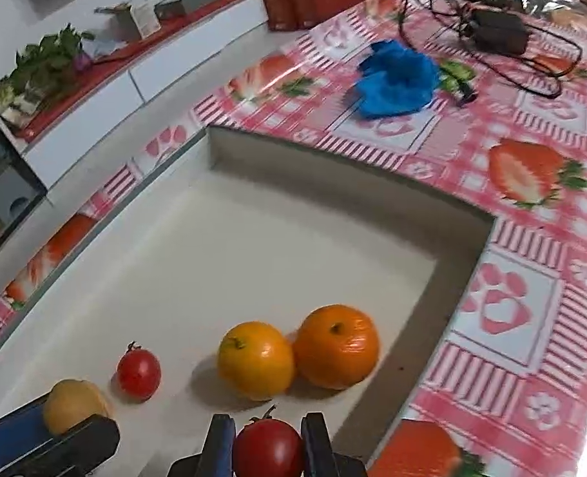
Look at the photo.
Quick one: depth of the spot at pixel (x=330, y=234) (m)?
0.232 metres from the camera.
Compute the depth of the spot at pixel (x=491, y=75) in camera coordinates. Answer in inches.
13.6 inches from the camera.
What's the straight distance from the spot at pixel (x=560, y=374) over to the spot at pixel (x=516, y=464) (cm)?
Approximately 5.1 centimetres.
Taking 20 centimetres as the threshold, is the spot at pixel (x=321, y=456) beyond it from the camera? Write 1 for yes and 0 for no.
0
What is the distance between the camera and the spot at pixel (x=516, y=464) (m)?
Somewhere near 0.132 metres.
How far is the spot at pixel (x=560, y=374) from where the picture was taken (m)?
About 0.154 metres.
